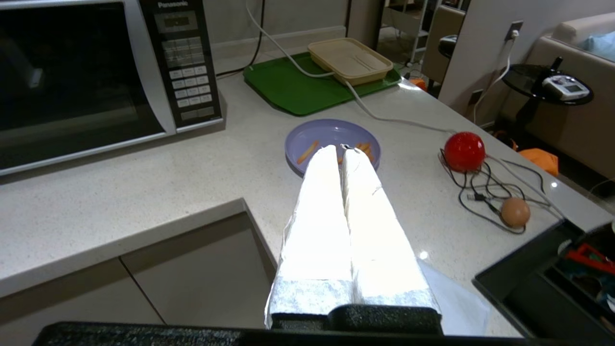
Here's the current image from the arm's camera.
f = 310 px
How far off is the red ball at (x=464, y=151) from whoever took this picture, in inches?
about 24.4in
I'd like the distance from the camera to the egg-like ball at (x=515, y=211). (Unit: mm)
about 540mm
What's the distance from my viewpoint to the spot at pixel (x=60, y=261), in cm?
about 47.5cm
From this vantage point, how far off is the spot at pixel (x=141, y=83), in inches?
about 21.4in
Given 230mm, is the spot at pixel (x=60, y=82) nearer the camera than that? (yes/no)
no
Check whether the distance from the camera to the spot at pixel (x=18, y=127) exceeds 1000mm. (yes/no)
no
